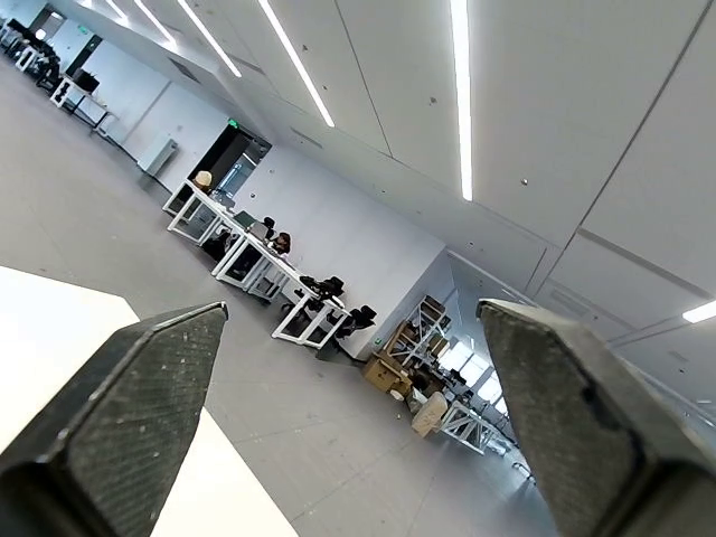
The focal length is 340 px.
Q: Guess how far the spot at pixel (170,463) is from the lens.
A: 7 cm
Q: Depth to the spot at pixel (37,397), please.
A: 36 cm
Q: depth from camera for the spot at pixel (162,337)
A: 7 cm
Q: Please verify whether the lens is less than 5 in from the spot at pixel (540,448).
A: Yep
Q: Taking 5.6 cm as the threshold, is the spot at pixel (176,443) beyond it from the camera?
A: Yep
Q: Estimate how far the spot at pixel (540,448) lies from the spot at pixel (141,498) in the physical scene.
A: 8 cm
